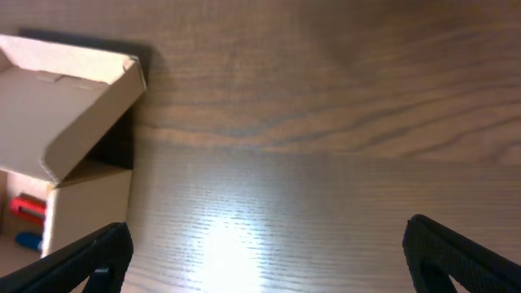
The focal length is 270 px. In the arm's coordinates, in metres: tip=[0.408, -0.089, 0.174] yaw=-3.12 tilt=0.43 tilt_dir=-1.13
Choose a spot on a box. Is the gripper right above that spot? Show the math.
Box: pixel (71, 86)
Going straight down, the gripper lands at: (291, 172)
Error right in the picture ≈ -0.260 m
Error up in the picture ≈ 0.096 m
Picture right, in the arm's axes = (cos(yaw), sin(yaw)) = (cos(-3.12), sin(-3.12)) = (-1.000, -0.022)
Picture up, in the arm's axes = (-sin(yaw), cos(yaw)) = (0.022, -1.000)
Move = error right × picture right + error up × picture up = -0.260 × (-1.000, -0.022) + 0.096 × (0.022, -1.000) = (0.262, -0.090) m
Target = tip + move = (0.408, -0.089) + (0.262, -0.090) = (0.670, -0.179) m
Distance to move = √(0.262² + (-0.090)²) = 0.277 m
Lined up (within 0.02 m)? 0.277 ≥ 0.02, so no
